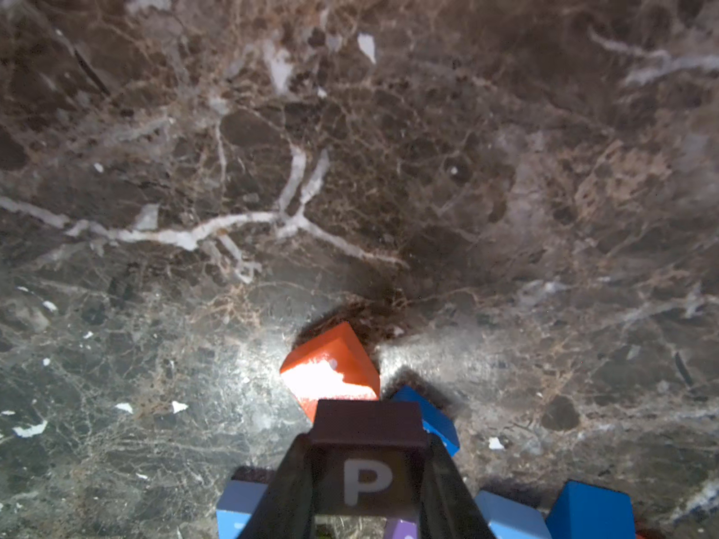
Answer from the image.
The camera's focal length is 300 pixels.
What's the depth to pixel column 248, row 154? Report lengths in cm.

11.4 cm or so.

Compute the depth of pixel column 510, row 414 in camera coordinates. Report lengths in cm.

13.1 cm or so.

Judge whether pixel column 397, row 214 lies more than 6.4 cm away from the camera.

Yes

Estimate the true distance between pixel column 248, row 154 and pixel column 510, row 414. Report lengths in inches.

5.8 in

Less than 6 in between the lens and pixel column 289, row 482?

Yes

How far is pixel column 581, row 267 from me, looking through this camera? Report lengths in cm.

The camera is 11.4 cm from pixel column 581, row 267.

